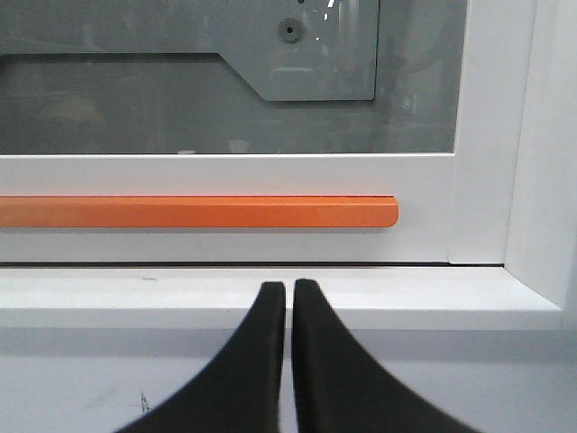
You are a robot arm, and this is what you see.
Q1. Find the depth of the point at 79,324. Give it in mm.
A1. About 378 mm from the camera.

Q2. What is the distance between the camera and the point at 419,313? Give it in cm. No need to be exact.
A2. It's about 37 cm away.

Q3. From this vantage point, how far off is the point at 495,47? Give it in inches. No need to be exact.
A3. Looks like 15 in.

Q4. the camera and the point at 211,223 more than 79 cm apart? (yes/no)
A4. no

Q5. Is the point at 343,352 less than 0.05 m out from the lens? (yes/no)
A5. no

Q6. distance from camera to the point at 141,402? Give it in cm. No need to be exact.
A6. 40 cm or so.

